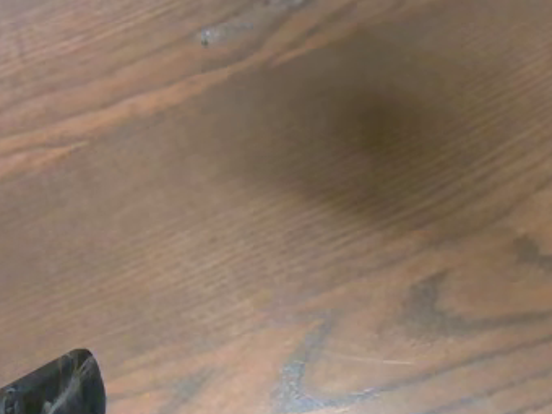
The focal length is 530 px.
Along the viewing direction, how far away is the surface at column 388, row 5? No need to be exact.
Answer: 0.38 m
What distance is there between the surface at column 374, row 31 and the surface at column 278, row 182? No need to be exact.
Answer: 0.13 m
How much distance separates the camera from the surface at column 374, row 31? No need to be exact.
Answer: 0.37 m
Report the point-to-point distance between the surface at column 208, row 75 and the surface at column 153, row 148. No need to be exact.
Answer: 0.07 m
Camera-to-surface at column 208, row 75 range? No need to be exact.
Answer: 0.39 m
